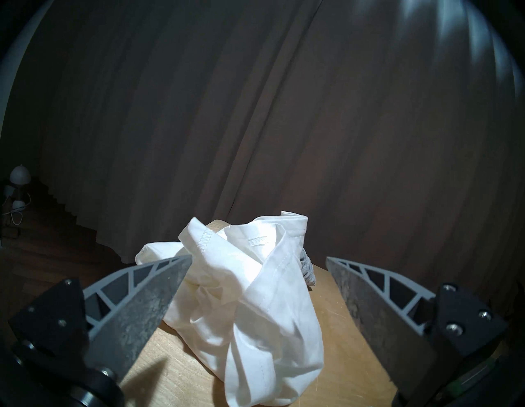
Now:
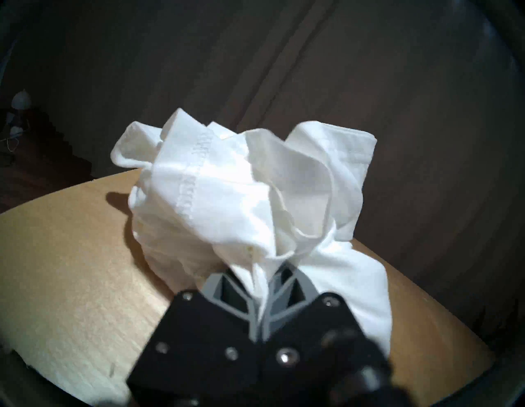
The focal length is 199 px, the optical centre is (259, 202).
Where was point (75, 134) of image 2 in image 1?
[77, 205]
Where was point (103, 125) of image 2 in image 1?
[103, 195]
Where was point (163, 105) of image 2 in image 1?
[157, 174]
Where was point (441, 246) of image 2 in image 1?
[431, 256]
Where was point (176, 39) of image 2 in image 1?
[161, 116]
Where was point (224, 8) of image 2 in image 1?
[198, 83]
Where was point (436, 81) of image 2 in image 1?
[391, 110]
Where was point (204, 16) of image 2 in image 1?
[182, 93]
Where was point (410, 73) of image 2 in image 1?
[366, 110]
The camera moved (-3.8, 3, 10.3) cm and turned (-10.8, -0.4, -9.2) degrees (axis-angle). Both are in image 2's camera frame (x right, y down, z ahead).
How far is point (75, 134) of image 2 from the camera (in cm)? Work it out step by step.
Same point in image 1: (77, 205)
Lens distortion: too large to triangulate
Depth by eye: about 111.9 cm
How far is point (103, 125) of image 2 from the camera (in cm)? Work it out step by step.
Same point in image 1: (103, 195)
Lens distortion: too large to triangulate
Depth by eye: about 102.6 cm
